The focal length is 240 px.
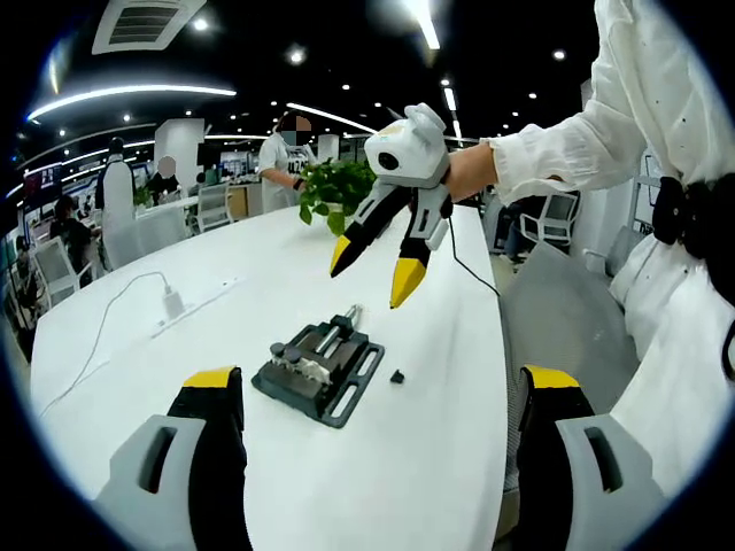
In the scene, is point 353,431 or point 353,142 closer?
point 353,431

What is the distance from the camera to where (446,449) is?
197 millimetres

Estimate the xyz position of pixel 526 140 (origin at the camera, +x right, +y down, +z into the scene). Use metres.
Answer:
(0.179, -0.153, 0.222)

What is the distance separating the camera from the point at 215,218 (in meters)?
2.63

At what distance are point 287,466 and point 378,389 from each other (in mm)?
150

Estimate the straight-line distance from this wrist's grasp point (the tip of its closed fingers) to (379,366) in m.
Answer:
0.22

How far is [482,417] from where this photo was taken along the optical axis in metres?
0.23

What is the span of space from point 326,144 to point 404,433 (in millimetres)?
6063

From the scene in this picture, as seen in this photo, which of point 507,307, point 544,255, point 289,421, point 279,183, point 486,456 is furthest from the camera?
point 279,183

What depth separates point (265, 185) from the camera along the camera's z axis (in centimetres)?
151.1

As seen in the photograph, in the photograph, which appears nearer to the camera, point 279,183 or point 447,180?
point 447,180

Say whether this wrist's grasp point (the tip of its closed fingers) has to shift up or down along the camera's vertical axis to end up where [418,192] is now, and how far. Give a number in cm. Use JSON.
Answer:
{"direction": "up", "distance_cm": 13.7}

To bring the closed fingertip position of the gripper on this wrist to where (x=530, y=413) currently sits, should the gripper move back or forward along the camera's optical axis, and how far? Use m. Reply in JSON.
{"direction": "back", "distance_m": 0.050}

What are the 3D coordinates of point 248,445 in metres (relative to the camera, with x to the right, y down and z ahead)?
(-0.138, 0.191, 0.180)

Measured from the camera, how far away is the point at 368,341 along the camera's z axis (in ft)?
1.14

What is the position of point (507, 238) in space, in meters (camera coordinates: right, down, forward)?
(1.608, -0.366, 2.699)

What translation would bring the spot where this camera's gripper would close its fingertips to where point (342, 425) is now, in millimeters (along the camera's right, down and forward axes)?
(-41, 115, 109)

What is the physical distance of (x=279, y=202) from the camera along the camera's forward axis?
1564 mm

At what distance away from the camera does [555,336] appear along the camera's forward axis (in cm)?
27.8

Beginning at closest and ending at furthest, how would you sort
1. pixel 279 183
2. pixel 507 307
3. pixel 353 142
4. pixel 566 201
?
pixel 507 307 → pixel 279 183 → pixel 566 201 → pixel 353 142

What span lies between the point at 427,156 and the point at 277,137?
1.60 metres

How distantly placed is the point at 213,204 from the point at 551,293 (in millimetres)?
3419

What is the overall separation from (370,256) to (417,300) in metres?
0.26

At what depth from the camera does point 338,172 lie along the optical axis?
0.77 meters

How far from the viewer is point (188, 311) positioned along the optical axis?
38.5 centimetres

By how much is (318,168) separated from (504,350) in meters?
0.78

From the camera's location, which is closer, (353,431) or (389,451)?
(389,451)
